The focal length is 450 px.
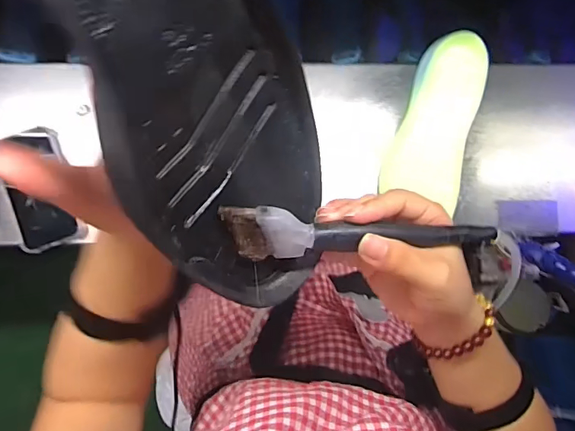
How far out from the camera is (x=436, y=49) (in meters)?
0.581

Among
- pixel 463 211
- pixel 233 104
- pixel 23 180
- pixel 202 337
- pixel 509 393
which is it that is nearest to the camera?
pixel 23 180

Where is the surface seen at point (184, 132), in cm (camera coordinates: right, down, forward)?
(-4.7, -3.8, 21.3)

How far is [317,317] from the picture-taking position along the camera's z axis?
1.767ft

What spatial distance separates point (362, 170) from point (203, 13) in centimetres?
45.3

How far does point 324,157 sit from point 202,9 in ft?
1.474

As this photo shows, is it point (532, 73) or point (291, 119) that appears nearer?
point (291, 119)

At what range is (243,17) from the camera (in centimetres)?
20.5

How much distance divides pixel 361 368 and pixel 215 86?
352 mm

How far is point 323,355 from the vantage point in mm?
471

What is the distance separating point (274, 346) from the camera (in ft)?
1.573

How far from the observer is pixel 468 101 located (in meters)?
0.564

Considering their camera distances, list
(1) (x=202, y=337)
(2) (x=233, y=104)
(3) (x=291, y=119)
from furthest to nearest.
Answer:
(1) (x=202, y=337), (3) (x=291, y=119), (2) (x=233, y=104)

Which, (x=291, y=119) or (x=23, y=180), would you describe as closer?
(x=23, y=180)

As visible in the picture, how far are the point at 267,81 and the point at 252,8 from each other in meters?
0.039

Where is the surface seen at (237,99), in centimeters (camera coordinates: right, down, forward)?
(-2.5, -5.9, 22.9)

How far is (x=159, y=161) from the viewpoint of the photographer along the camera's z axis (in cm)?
20.7

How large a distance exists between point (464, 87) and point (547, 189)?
0.189 meters

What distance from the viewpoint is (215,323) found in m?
0.552

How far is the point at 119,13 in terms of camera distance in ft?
0.545

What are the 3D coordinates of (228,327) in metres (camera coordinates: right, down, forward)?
(-0.067, 0.129, 0.535)

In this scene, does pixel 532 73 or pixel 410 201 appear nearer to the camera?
pixel 410 201

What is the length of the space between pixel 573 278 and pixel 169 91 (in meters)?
0.474
